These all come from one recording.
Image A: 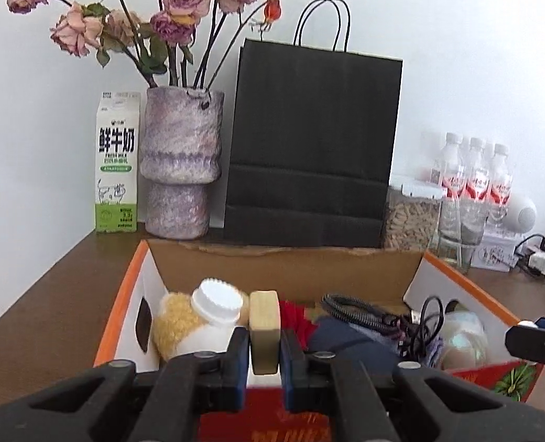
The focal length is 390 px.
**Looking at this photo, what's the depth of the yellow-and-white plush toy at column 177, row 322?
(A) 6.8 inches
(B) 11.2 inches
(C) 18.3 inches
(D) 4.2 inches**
(B) 11.2 inches

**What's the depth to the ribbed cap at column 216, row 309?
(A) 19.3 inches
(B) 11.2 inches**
(B) 11.2 inches

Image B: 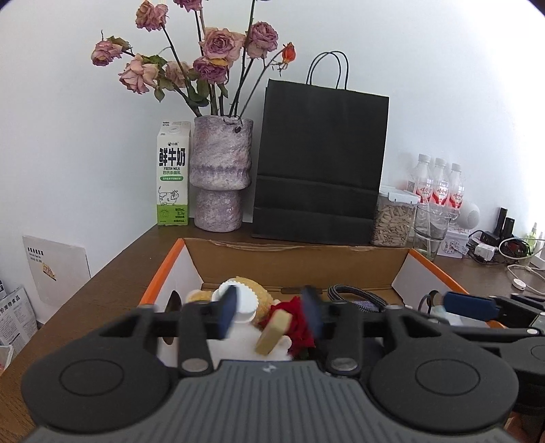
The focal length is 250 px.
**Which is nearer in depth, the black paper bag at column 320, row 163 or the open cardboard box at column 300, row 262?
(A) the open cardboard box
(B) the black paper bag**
(A) the open cardboard box

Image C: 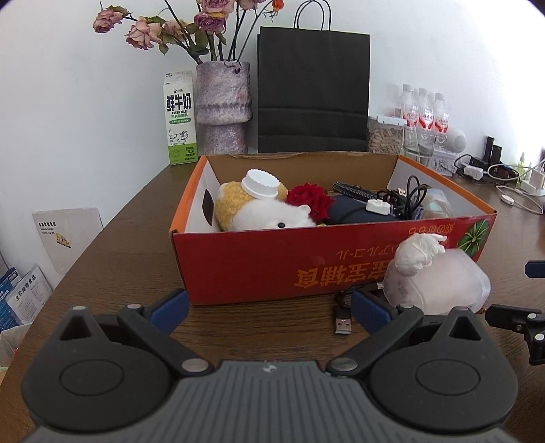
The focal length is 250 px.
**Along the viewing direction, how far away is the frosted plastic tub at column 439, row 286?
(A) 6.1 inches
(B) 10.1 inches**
(A) 6.1 inches

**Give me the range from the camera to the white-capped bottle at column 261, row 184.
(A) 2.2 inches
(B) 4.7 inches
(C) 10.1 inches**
(C) 10.1 inches

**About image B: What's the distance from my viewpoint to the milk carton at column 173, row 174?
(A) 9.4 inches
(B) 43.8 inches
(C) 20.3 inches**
(C) 20.3 inches

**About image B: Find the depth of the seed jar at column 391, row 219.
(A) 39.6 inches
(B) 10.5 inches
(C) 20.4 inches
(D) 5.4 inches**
(C) 20.4 inches

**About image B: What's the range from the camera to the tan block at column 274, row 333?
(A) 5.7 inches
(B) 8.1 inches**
(A) 5.7 inches

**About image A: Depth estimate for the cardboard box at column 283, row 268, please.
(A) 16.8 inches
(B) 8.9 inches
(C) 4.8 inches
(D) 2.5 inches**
(A) 16.8 inches

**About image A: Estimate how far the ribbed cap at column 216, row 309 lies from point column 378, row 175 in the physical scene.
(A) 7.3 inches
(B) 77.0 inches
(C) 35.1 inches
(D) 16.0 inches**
(D) 16.0 inches

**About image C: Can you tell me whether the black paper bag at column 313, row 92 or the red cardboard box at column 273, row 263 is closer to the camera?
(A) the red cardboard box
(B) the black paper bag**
(A) the red cardboard box

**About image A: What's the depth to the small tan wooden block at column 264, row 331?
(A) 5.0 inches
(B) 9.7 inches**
(A) 5.0 inches

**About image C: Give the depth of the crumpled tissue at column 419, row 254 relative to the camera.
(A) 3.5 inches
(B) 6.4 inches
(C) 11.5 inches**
(B) 6.4 inches

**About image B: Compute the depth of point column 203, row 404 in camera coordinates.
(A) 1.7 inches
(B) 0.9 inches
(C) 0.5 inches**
(A) 1.7 inches

